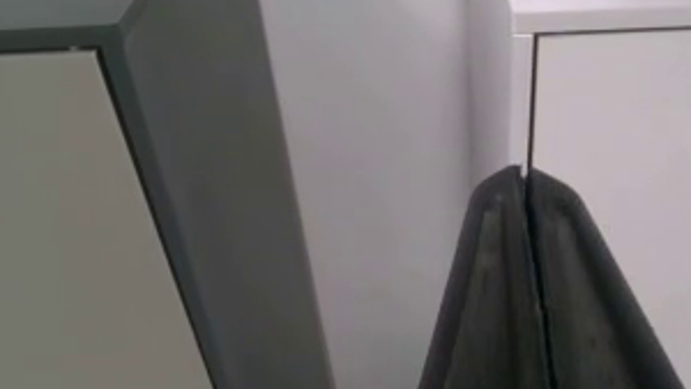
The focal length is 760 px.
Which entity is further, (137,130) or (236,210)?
(236,210)

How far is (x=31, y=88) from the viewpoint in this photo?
1.196 ft

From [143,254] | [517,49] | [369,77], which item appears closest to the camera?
[517,49]

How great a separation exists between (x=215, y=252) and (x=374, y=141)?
0.850 feet

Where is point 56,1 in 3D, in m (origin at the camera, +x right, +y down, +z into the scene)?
(-0.131, -0.089, 0.375)

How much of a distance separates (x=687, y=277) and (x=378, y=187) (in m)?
0.363

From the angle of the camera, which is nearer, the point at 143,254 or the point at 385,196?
the point at 143,254

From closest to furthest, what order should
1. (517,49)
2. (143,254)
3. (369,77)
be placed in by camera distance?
1. (517,49)
2. (143,254)
3. (369,77)

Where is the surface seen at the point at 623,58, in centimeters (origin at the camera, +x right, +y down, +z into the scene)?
(12.5, -6.1, 32.6)

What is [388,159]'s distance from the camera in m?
0.708

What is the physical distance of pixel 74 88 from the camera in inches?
14.30

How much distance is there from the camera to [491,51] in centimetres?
42.5

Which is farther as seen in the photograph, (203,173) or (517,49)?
(203,173)

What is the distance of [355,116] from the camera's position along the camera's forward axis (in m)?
0.681

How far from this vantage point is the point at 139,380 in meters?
0.491

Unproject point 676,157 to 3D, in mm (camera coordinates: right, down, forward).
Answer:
(165, -19, 357)

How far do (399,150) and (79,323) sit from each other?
0.335m

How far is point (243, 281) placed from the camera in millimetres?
531

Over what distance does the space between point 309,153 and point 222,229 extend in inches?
8.95

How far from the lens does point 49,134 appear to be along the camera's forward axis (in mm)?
380

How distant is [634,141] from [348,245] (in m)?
0.452

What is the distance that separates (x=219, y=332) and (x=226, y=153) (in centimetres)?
11.6

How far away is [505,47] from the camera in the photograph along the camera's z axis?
0.355 metres
